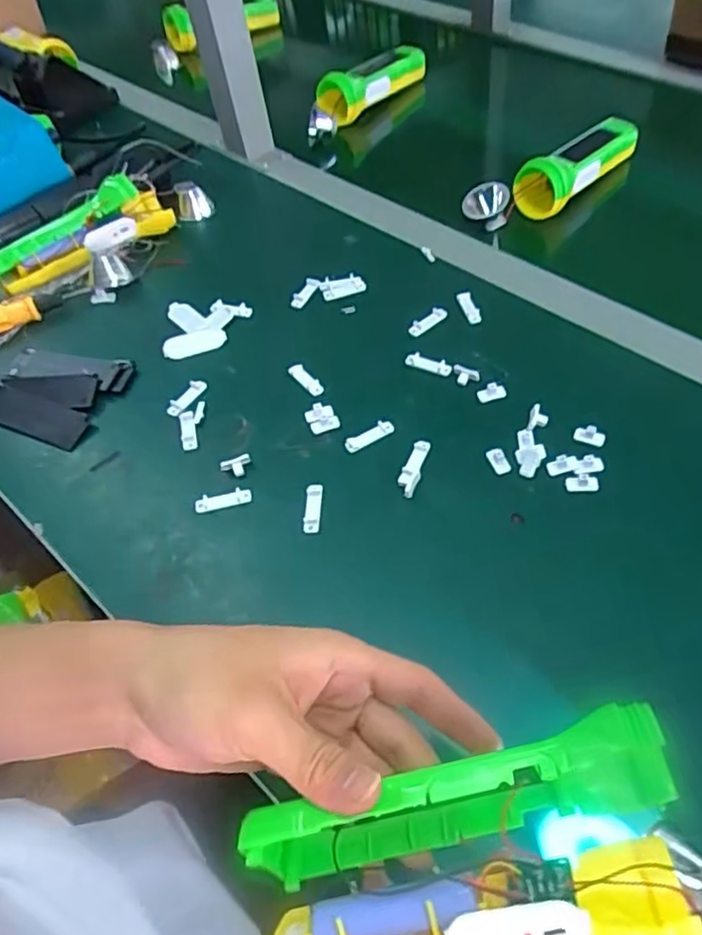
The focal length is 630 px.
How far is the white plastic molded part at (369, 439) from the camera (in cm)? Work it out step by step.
Opposite edges: (345, 449), (392, 424)
Physical size ≈ 3.8 cm
Size in pixels = √((392 - 345)² + (449 - 424)²) = 53 px
Distance from the camera = focal length × physical size / size in pixels = 630 × 3.8 / 53 = 45.2 cm
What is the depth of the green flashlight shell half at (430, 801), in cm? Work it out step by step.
Opposite edges: (236, 843), (668, 762)
Physical size ≈ 16.8 cm
Size in pixels = √((668 - 236)² + (843 - 762)²) = 440 px
Distance from the camera = focal length × physical size / size in pixels = 630 × 16.8 / 440 = 24.1 cm
